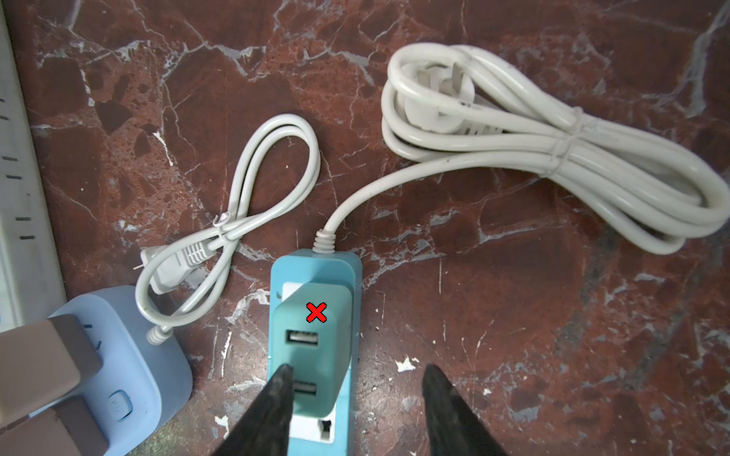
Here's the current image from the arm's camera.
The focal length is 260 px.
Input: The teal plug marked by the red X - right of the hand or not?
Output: No.
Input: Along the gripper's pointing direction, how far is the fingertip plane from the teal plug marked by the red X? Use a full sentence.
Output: Measured along the approach axis, the fingertips are short of the teal plug marked by the red X by 1.6 centimeters.
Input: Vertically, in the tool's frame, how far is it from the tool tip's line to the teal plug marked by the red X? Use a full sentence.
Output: In the gripper's own frame, the teal plug marked by the red X's up/down displacement from the approach line is 1.4 centimeters up.
